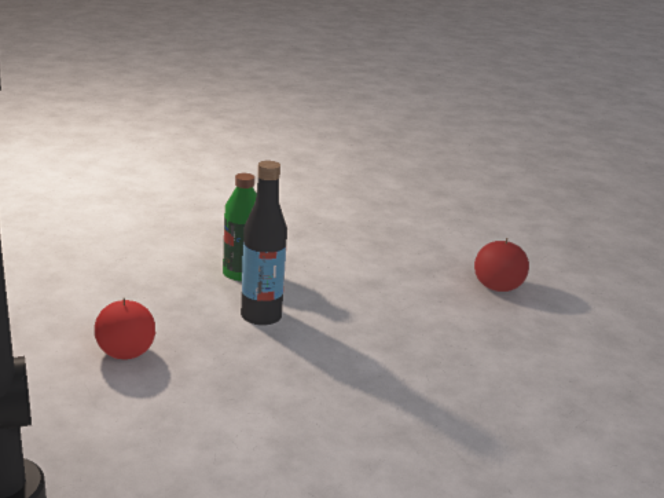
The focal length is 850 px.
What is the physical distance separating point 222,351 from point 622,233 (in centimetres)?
84.4

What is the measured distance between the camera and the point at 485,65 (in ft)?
8.961

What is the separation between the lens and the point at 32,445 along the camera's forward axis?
0.921 m

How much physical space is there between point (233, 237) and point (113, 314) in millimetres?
276

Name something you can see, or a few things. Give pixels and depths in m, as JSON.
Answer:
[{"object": "bottle", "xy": [264, 251], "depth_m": 1.146}]

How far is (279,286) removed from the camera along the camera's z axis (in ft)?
3.884

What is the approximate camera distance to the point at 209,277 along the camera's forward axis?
131.2 centimetres

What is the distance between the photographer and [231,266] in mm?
1301

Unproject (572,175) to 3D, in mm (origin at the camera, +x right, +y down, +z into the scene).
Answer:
(513, -157, 1865)

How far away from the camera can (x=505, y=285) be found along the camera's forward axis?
1.317 meters

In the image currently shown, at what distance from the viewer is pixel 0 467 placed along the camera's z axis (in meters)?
0.780

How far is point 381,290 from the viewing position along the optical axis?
132.0 centimetres

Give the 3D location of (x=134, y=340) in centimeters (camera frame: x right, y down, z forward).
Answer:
(-25.0, 11.6, 105.3)
